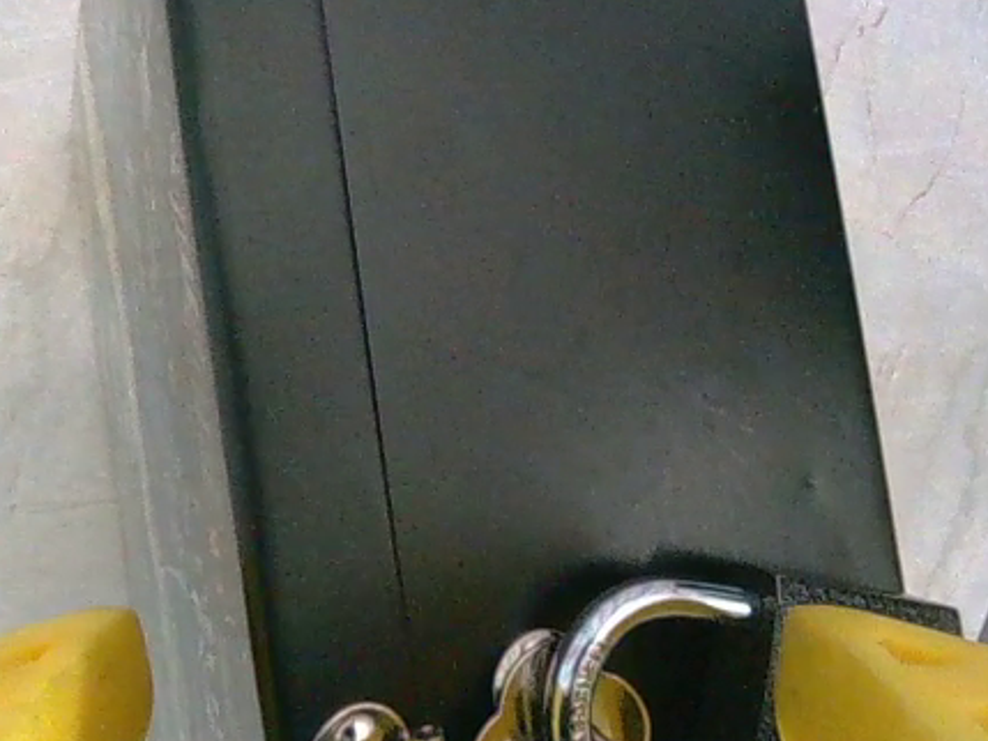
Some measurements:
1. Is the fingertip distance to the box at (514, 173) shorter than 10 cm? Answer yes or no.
yes
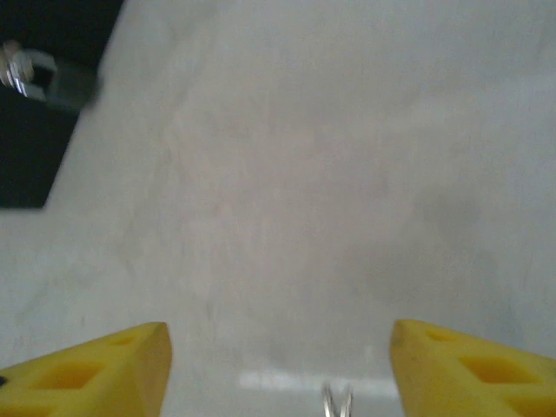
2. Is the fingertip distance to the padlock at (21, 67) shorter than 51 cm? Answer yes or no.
yes
